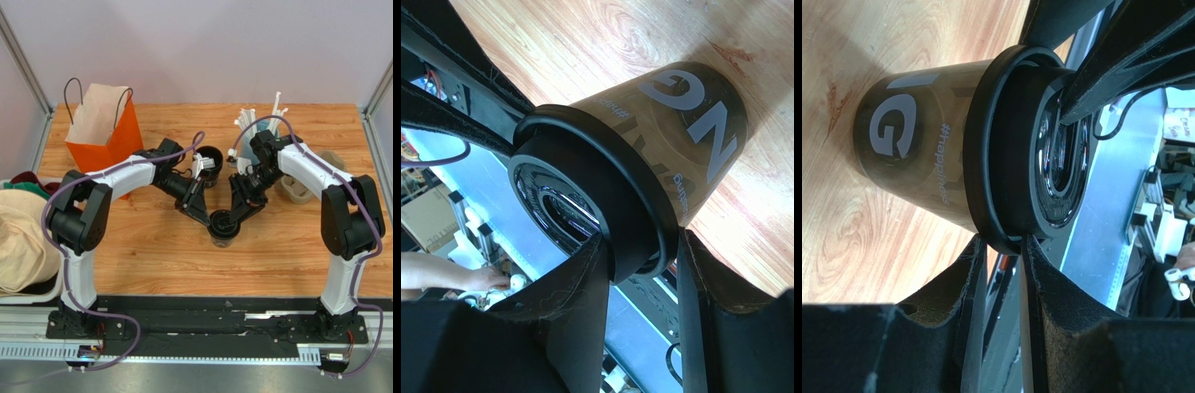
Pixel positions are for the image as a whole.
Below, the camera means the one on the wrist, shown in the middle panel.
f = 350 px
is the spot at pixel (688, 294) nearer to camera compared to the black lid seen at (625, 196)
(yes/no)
yes
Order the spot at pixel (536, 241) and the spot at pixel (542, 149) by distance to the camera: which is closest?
From the camera's viewpoint, the closer of the spot at pixel (536, 241) and the spot at pixel (542, 149) is the spot at pixel (542, 149).
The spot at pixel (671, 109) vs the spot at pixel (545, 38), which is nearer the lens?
Of the spot at pixel (671, 109) and the spot at pixel (545, 38), the camera is closer to the spot at pixel (671, 109).
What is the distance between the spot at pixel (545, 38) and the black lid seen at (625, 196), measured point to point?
The 3D distance between the spot at pixel (545, 38) and the black lid seen at (625, 196) comes to 20.1 centimeters.
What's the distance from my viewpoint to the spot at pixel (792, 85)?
The spot at pixel (792, 85) sits 15.3 centimeters from the camera.
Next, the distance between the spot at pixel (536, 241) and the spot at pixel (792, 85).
The distance from the spot at pixel (536, 241) to the spot at pixel (792, 85) is 54.5 centimeters.
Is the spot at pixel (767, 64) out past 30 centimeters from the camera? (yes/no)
no
